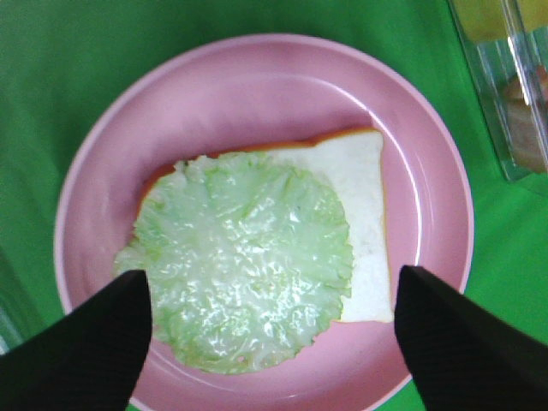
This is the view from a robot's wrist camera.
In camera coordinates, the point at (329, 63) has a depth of 20.2 centimeters.
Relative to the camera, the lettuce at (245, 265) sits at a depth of 21.2 centimeters.
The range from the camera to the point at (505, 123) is 24.3 centimeters.
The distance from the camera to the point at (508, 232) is 27.0 centimeters.
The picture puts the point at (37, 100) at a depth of 20.4 centimeters.
